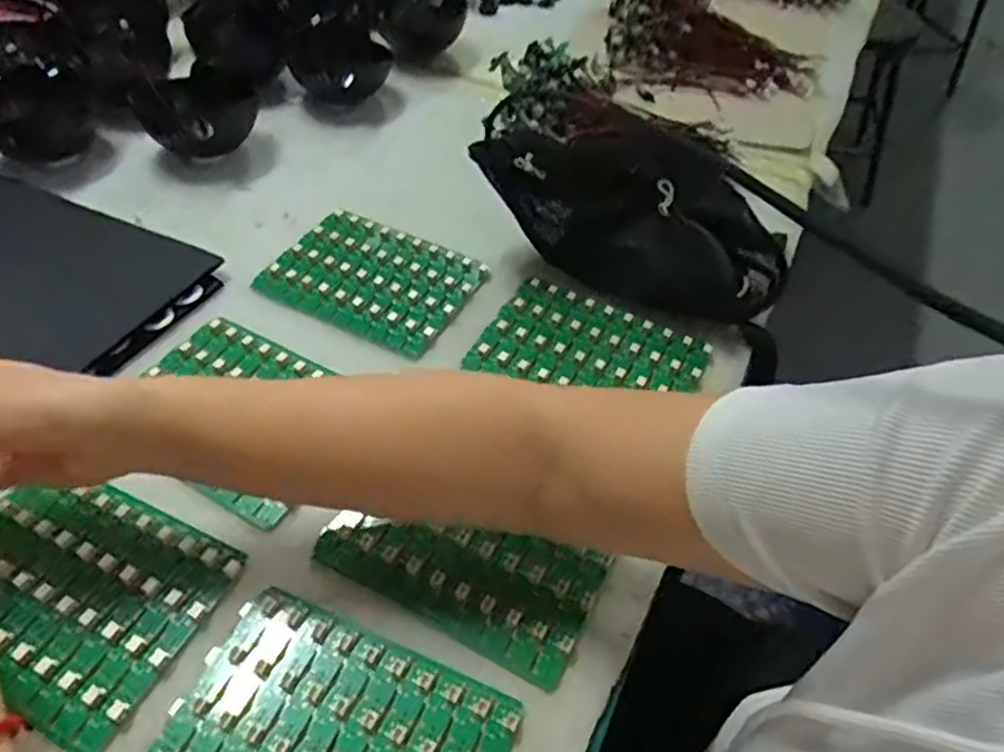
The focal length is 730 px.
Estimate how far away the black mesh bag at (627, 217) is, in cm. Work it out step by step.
Endpoints: (471, 144), (776, 301)
Actual size ≈ 28.5 cm
Size in the image = √((776 - 471)² + (301 - 144)²) = 343 px
Depth = focal length × actual size / size in the image = 730 × 28.5 / 343 = 60.7 cm
